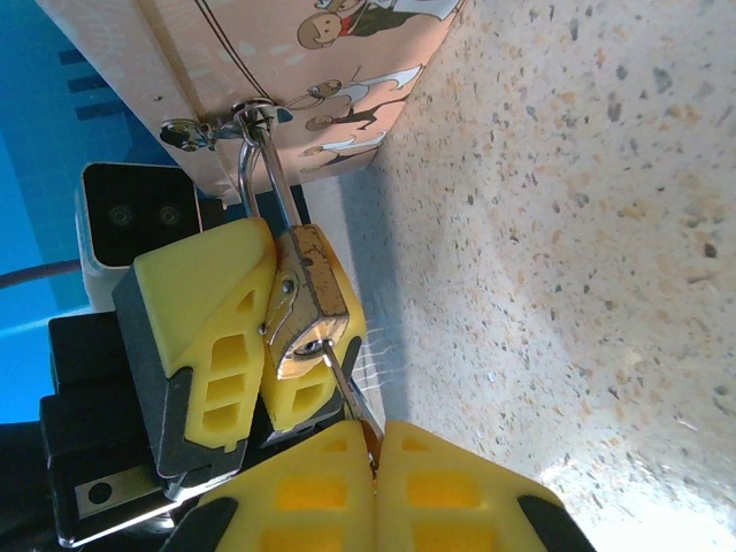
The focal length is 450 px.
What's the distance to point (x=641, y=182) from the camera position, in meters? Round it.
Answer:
0.07 meters
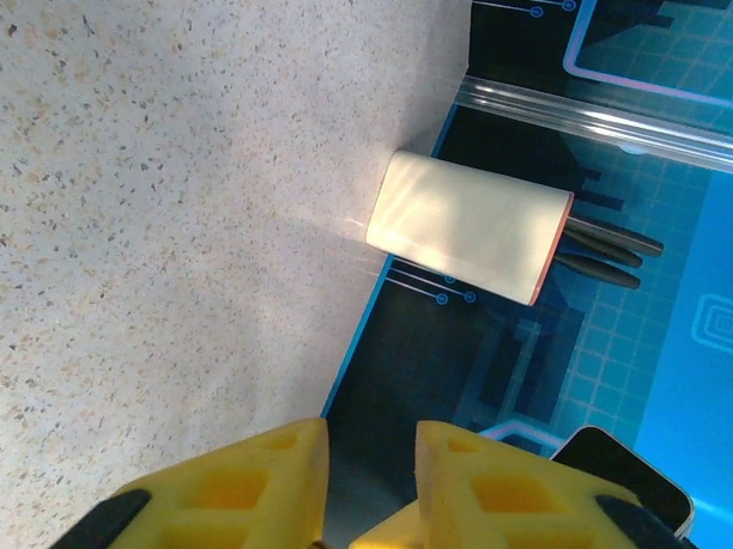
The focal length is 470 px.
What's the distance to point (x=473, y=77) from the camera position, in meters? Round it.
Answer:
0.80 meters
